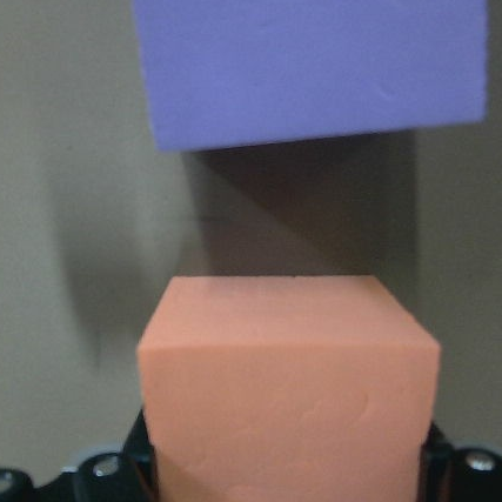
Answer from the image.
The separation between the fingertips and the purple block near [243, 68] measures 99 mm.
